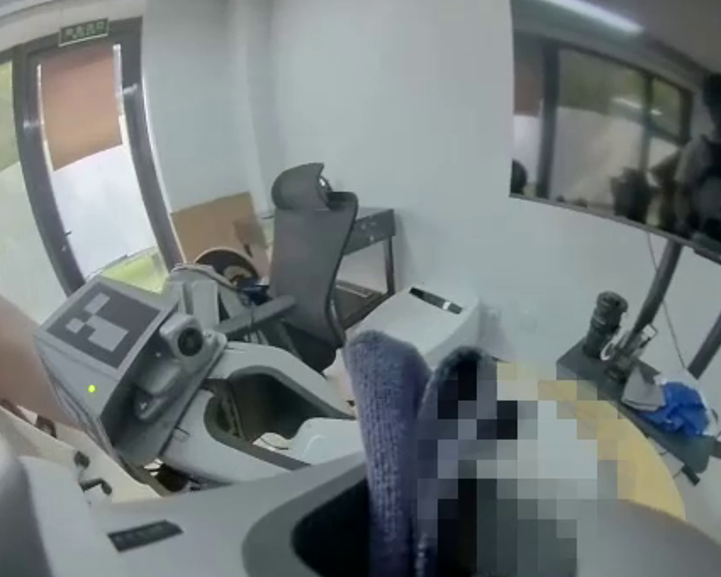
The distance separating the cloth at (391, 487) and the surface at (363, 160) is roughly 1498 mm.
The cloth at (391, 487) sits 67 mm from the camera.
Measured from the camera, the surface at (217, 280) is 705 mm away.
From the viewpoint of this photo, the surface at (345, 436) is 136 mm away.
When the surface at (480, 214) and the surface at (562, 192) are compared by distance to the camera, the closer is the surface at (562, 192).
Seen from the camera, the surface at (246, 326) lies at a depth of 589 mm.
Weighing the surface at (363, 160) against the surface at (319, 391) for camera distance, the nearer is the surface at (319, 391).
